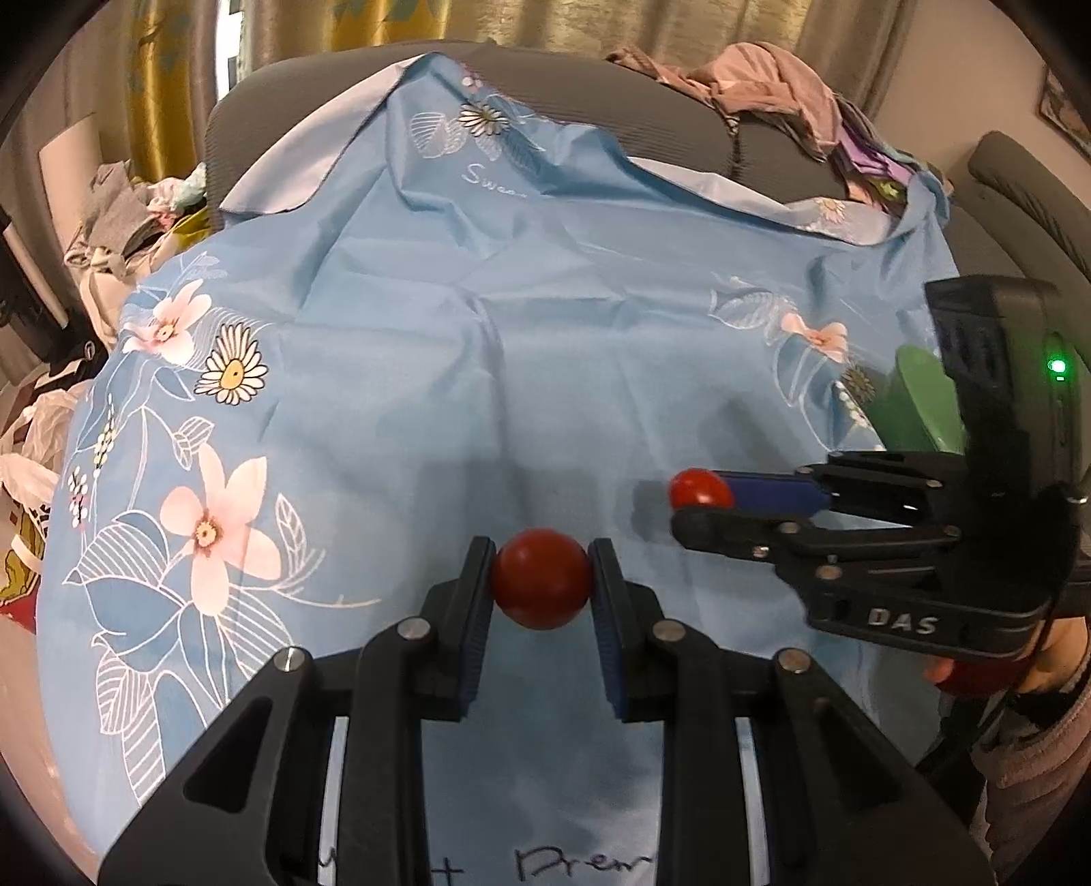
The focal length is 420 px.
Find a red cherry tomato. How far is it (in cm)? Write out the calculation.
Position in the image: (539, 576)
Edge pixels: (501, 549), (582, 607)
Size in pixels = sqrt((582 - 501)^2 + (607 - 549)^2) = 100 px
True size ≈ 2.6 cm
Distance from the camera = focal length * true size / size in pixels = 420 * 2.6 / 100 = 10.9 cm
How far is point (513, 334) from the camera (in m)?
0.273
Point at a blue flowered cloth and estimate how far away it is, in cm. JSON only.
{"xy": [437, 414], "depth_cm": 21.3}
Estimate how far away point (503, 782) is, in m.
0.126
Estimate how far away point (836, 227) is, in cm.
50.0
